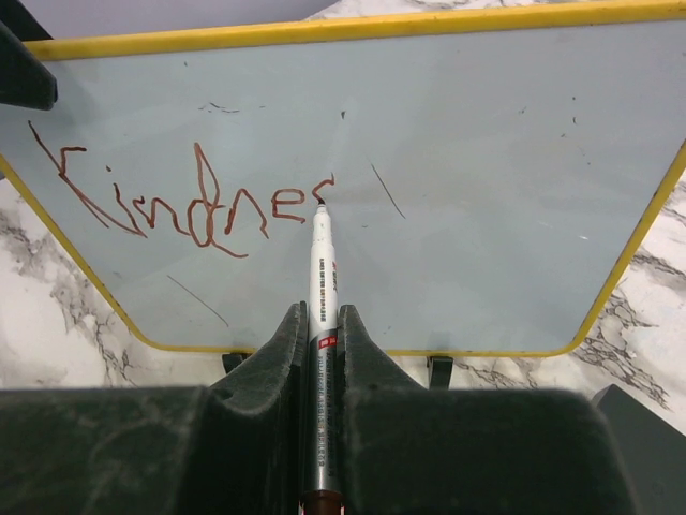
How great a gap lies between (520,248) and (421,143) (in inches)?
2.91

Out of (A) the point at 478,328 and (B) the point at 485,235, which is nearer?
(B) the point at 485,235

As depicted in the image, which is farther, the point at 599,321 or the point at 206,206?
the point at 599,321

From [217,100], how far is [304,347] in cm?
10.2

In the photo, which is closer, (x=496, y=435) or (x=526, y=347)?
(x=496, y=435)

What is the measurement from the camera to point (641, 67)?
136 millimetres

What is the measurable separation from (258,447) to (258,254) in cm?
17.2

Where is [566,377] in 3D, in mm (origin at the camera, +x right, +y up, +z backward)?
(150, -80, -285)

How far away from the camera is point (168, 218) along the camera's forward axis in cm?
20.6

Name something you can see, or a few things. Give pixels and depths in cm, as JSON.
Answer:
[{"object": "white marker", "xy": [318, 269], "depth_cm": 15.3}]

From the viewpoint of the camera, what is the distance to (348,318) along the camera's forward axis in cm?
13.0

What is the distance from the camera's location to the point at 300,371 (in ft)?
0.301

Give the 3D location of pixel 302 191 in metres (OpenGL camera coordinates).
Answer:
(-0.019, 0.030, -0.184)

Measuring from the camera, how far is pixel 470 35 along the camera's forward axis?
5.21 inches

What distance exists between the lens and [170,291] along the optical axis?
252mm

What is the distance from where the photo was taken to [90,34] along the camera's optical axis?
0.444 metres

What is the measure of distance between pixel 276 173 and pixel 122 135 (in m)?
0.065

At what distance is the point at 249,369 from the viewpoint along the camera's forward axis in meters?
0.090
